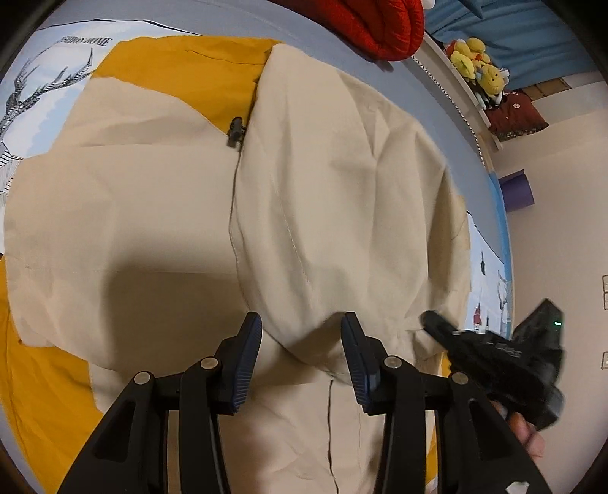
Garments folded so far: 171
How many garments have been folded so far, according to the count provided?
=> According to the count provided, 171 garments have been folded so far.
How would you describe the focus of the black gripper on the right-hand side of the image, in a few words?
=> Slightly blurred, apparently from motion.
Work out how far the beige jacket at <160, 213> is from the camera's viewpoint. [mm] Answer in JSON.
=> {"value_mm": 130}
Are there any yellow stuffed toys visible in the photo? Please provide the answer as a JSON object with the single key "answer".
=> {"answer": "yes"}
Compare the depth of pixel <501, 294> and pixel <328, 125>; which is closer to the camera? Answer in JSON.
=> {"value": "pixel <328, 125>"}
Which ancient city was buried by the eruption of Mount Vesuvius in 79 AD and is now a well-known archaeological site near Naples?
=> The ancient city was Pompeii.
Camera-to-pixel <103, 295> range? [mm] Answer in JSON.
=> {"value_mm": 101}
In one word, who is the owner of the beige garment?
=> Unknown
